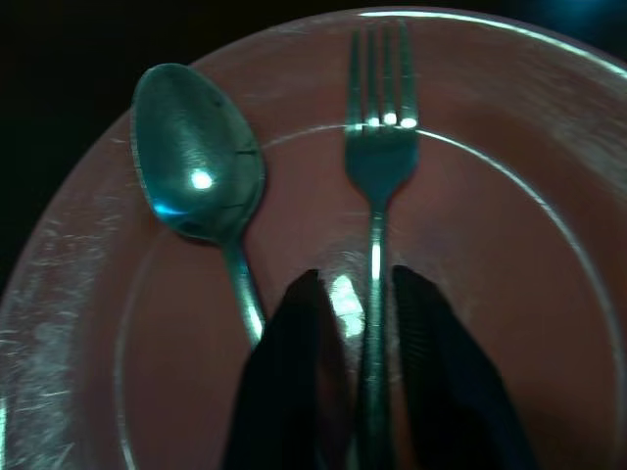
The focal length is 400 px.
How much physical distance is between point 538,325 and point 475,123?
53mm

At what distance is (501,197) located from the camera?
0.341ft

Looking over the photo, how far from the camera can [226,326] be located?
10.6 cm

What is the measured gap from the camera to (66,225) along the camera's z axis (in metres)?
0.120

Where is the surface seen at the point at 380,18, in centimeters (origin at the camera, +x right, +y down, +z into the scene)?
(1.9, -6.0, 11.4)

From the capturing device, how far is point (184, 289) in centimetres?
10.8

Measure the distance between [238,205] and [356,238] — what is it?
3.6 centimetres

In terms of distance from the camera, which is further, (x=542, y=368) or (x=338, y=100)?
(x=338, y=100)

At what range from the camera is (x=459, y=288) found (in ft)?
0.337

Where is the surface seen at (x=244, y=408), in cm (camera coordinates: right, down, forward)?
(-1.1, 2.9, 6.4)

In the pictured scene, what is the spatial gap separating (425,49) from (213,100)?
0.063 meters

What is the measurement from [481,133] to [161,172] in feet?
0.290

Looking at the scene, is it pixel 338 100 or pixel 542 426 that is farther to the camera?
pixel 338 100

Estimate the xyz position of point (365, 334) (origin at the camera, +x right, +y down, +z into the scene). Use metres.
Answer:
(0.013, 0.025, 0.095)

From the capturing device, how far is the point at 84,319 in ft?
0.348

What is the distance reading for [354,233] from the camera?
0.392 feet

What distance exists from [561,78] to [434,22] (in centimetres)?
3.6

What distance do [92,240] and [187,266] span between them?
1.22 inches

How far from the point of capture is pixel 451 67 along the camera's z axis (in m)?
0.114

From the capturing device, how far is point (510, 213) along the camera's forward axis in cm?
10.3
